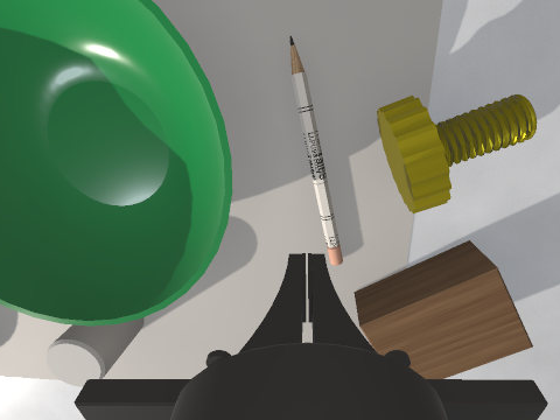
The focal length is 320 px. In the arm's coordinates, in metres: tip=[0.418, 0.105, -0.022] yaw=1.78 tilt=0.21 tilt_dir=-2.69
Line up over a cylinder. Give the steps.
Cylinder: at (90, 350)
Spot straight below the gripper: (312, 209)
Offset right in the image ~ -0.114 m
Offset up in the image ~ -0.063 m
Image right, in the arm's axes = (cos(yaw), sin(yaw)) = (cos(1.78), sin(1.78)) = (-0.208, 0.978)
Image up, in the arm's axes = (-sin(yaw), cos(yaw)) = (-0.978, -0.208)
Move = offset right * image right + offset up * image up = -0.114 * (-0.208, 0.978) + (-0.063) * (-0.978, -0.208) = (0.085, -0.098) m
Target = tip + move = (0.418, 0.105) + (0.085, -0.098) = (0.503, 0.007) m
Distance to move = sqrt(0.085**2 + (-0.098)**2) = 0.130 m
Already lined up (within 0.02 m)? 0.130 >= 0.02, so no
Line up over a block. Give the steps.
Block: at (443, 314)
Spot straight below the gripper: (312, 209)
Offset right in the image ~ 0.065 m
Offset up in the image ~ -0.042 m
Image right, in the arm's axes = (cos(yaw), sin(yaw)) = (cos(1.78), sin(1.78)) = (-0.208, 0.978)
Image up, in the arm's axes = (-sin(yaw), cos(yaw)) = (-0.978, -0.208)
Move = offset right * image right + offset up * image up = 0.065 * (-0.208, 0.978) + (-0.042) * (-0.978, -0.208) = (0.028, 0.072) m
Target = tip + move = (0.418, 0.105) + (0.028, 0.072) = (0.446, 0.177) m
Distance to move = sqrt(0.028**2 + 0.072**2) = 0.077 m
Already lined up (within 0.02 m)? 0.077 >= 0.02, so no
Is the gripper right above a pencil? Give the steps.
Pencil: at (315, 155)
Spot straight below the gripper: (312, 209)
Offset right in the image ~ 0.002 m
Offset up in the image ~ 0.031 m
Image right, in the arm's axes = (cos(yaw), sin(yaw)) = (cos(1.78), sin(1.78)) = (-0.208, 0.978)
Image up, in the arm's axes = (-sin(yaw), cos(yaw)) = (-0.978, -0.208)
Move = offset right * image right + offset up * image up = 0.002 * (-0.208, 0.978) + 0.031 * (-0.978, -0.208) = (-0.031, -0.004) m
Target = tip + move = (0.418, 0.105) + (-0.031, -0.004) = (0.387, 0.101) m
Distance to move = sqrt((-0.031)**2 + (-0.004)**2) = 0.031 m
Lined up (within 0.02 m)? 0.031 >= 0.02, so no
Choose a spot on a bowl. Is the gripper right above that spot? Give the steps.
Bowl: at (71, 156)
Spot straight below the gripper: (312, 209)
Offset right in the image ~ -0.128 m
Offset up in the image ~ 0.030 m
Image right, in the arm's axes = (cos(yaw), sin(yaw)) = (cos(1.78), sin(1.78)) = (-0.208, 0.978)
Image up, in the arm's axes = (-sin(yaw), cos(yaw)) = (-0.978, -0.208)
Move = offset right * image right + offset up * image up = -0.128 * (-0.208, 0.978) + 0.030 * (-0.978, -0.208) = (-0.003, -0.131) m
Target = tip + move = (0.418, 0.105) + (-0.003, -0.131) = (0.415, -0.026) m
Distance to move = sqrt((-0.003)**2 + (-0.131)**2) = 0.131 m
Lined up (within 0.02 m)? 0.131 >= 0.02, so no
